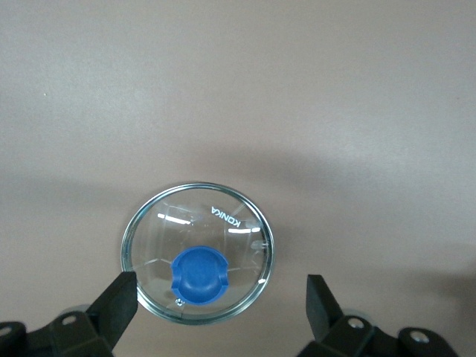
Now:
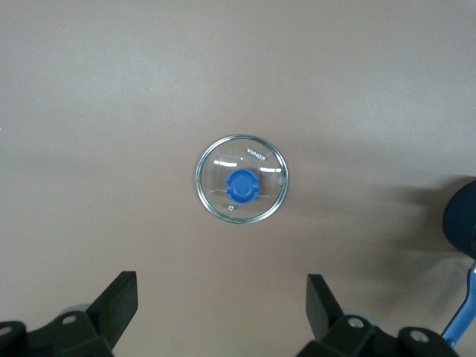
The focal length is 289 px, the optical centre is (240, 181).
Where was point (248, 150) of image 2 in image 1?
[213, 210]
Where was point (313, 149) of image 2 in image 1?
[313, 209]
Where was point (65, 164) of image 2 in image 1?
out of view
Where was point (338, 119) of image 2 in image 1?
[352, 165]
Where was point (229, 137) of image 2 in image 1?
[181, 187]
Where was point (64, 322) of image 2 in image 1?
on the gripper
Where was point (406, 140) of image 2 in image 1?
[442, 200]
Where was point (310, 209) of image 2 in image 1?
[304, 298]
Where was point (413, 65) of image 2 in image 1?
[458, 93]
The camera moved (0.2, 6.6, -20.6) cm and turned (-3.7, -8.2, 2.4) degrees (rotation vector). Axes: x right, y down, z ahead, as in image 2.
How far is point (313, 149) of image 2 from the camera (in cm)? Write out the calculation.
Match in image 1: (313, 209)
Lens distortion: small
Without the rotation = (313, 209) rotated by (3.7, 8.2, -2.4) degrees = (359, 187)
Shift in x = 359 - 313 = 46 px
Pixels from centre = 359 - 240 = 119 px
Depth = (focal length * move right - pixels from centre * move ahead) / shift = (289 * 0.2 - 119 * (-20.6)) / 46 = (57.8 - (-2451.4)) / 46 = 2509.2 / 46 = 54.5 cm
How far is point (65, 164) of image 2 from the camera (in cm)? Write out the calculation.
Match in image 1: out of view, so can't triangulate
Estimated depth: about 54.2 cm
